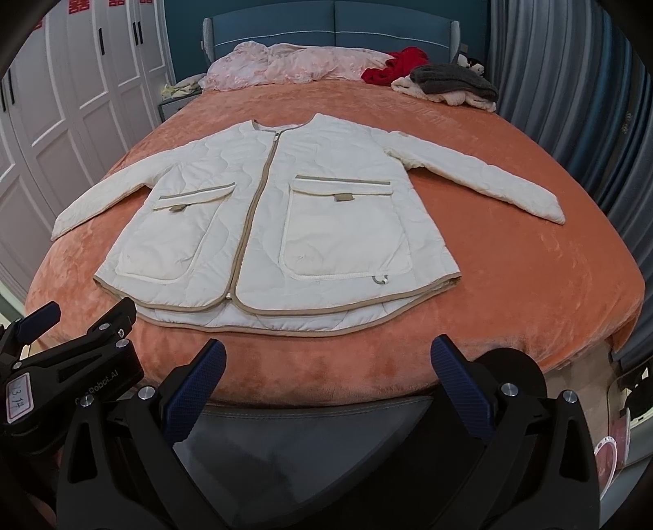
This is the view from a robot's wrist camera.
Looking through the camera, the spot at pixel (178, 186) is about 40.8cm away.
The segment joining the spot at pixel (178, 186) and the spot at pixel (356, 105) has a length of 66.6cm.
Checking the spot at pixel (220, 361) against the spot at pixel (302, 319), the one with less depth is the spot at pixel (220, 361).
